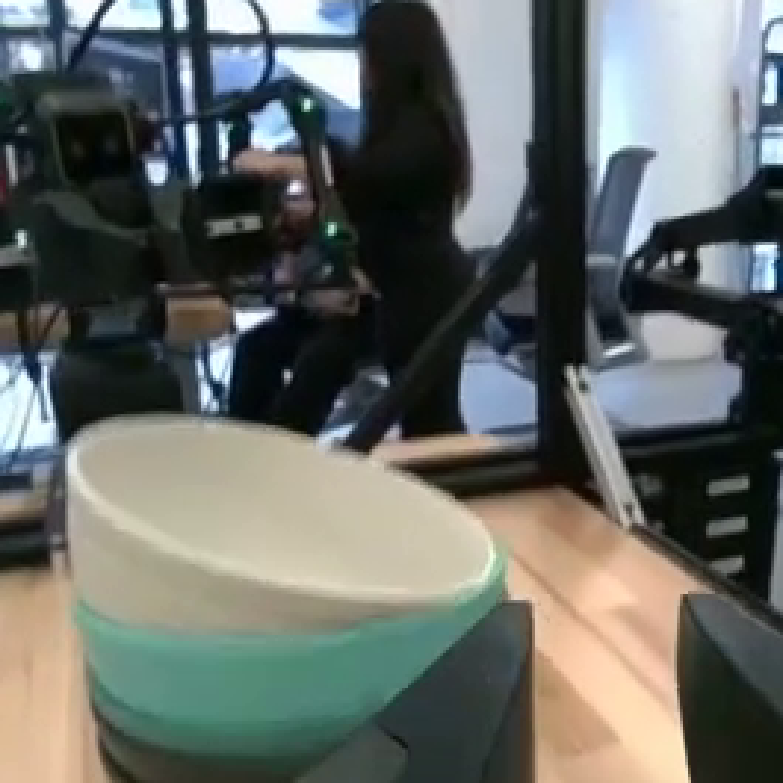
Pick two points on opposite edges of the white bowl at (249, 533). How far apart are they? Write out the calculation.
Actual span ≈ 14.3 cm
Edge pixels: (66, 525), (483, 525)
Span in pixels = 483 − 66 = 417 px
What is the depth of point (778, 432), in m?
0.94
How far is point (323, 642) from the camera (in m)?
0.27
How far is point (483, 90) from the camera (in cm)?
483.0
